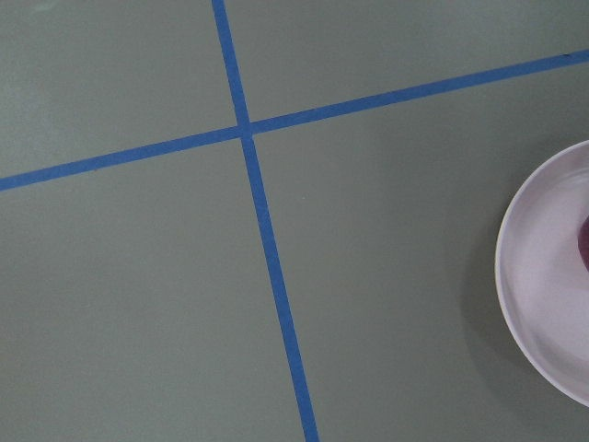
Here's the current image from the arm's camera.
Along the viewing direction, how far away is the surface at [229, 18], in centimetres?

35.2 centimetres, roughly.

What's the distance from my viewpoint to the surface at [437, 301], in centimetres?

It's 32.7 centimetres away.

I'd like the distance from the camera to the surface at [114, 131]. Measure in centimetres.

About 34.5 centimetres from the camera.

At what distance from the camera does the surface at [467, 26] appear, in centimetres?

Depth: 34.7 centimetres.

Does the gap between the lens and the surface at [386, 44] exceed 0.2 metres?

Yes.

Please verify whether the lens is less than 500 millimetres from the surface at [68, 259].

Yes.

